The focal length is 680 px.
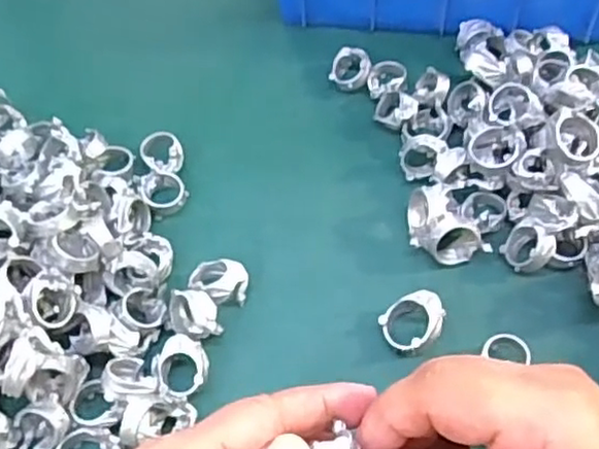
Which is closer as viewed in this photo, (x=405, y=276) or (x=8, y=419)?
(x=8, y=419)

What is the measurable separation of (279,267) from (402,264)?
0.066 metres

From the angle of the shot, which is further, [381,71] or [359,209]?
[381,71]

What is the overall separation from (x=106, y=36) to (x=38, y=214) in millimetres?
185

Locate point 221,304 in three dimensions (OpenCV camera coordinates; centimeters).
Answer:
(-4.0, 4.1, 35.1)

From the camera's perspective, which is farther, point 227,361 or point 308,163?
point 308,163

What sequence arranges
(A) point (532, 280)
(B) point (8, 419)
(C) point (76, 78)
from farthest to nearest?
(C) point (76, 78) > (A) point (532, 280) > (B) point (8, 419)

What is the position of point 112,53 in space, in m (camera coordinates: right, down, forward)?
(-0.129, -0.119, 0.476)

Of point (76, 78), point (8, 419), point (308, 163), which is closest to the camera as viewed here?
point (8, 419)

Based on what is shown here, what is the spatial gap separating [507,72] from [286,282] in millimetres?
185

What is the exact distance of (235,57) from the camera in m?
0.467

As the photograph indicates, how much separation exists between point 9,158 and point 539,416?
1.022ft

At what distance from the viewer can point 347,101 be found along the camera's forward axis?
0.429 meters

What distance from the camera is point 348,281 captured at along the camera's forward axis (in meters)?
0.358

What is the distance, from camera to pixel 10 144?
385 millimetres

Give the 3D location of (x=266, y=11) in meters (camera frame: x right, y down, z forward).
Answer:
(-0.023, -0.152, 0.486)

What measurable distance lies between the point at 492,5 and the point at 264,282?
0.233 meters

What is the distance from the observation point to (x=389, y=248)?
1.206 feet

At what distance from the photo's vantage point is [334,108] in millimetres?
428

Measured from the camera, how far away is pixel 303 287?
357 mm

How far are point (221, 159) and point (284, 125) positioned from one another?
0.150 feet

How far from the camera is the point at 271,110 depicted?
434 mm

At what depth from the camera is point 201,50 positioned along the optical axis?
47.3 cm
